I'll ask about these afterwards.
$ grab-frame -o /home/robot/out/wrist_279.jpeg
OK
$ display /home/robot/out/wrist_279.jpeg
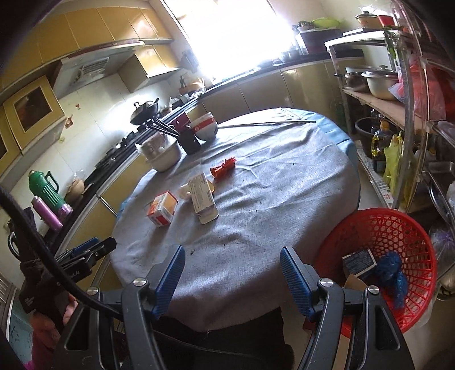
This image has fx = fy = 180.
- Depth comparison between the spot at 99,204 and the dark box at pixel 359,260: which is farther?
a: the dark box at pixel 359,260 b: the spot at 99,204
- b
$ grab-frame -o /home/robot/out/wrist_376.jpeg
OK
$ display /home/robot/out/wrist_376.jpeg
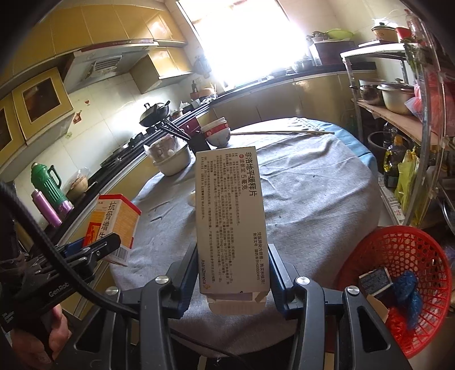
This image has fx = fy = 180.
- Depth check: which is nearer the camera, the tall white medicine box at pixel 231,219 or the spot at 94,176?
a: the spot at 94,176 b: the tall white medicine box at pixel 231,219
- b
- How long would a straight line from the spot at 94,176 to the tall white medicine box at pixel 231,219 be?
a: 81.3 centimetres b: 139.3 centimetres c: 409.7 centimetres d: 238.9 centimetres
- b
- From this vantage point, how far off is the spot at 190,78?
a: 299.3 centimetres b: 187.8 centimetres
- b
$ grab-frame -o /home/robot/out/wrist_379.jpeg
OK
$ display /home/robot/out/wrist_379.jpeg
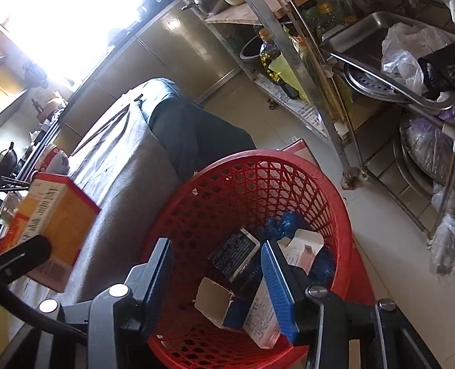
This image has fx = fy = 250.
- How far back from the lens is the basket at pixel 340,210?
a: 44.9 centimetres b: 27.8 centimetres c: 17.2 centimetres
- c
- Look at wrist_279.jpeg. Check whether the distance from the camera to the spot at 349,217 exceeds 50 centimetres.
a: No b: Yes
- a
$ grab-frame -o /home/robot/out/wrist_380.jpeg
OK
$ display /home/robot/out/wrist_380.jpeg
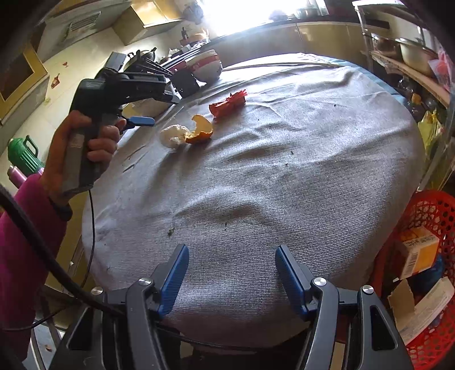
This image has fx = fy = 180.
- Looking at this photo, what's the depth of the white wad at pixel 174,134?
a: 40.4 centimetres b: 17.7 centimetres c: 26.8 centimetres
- c
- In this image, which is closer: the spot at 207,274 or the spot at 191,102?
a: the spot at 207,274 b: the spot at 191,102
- a
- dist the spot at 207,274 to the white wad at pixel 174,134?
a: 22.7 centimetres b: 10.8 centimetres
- a
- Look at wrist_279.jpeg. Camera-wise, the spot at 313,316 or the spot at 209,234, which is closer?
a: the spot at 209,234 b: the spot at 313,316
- b
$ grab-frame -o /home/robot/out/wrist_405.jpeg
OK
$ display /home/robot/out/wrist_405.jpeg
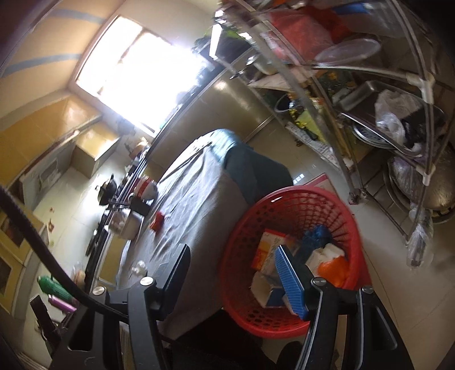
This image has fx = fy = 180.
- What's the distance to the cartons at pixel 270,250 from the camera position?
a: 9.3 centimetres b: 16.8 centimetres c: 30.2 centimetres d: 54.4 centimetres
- c
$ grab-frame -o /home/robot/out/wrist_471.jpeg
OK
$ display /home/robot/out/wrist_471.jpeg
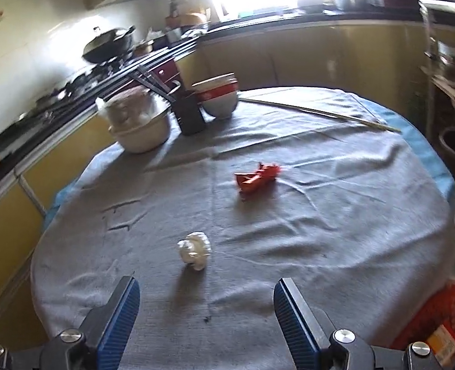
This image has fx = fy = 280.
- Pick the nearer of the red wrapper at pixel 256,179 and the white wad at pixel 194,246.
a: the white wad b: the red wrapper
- a
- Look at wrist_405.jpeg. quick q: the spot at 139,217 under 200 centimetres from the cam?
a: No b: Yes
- b
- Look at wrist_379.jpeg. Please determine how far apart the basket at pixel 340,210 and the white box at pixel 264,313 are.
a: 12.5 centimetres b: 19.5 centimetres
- a
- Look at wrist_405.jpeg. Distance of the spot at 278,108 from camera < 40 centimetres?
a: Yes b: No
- b
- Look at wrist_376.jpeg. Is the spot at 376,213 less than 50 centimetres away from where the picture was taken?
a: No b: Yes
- b
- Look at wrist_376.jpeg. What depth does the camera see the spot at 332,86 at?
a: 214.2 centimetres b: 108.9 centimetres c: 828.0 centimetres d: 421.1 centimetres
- b
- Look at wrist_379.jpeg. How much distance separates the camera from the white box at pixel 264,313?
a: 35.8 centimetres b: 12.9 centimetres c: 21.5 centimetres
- c
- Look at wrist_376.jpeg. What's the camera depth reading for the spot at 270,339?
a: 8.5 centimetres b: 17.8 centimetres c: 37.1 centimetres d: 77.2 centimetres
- b
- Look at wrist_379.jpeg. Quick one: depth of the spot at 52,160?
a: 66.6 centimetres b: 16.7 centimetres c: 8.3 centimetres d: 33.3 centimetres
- a
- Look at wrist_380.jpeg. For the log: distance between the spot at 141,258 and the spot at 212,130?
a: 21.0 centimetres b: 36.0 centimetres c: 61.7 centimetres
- a
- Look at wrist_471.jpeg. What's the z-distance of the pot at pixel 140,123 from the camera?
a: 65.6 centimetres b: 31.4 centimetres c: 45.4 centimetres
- a
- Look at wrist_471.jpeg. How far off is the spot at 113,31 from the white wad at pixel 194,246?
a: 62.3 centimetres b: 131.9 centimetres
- b
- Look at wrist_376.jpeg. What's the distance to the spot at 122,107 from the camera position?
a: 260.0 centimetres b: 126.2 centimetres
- b
